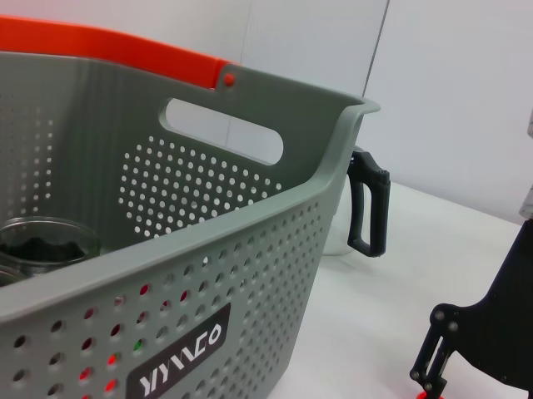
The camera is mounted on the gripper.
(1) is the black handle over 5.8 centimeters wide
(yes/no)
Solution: no
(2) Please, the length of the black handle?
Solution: Somewhere around 10.6 centimeters.
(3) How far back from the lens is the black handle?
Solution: The black handle sits about 50.8 centimeters away.
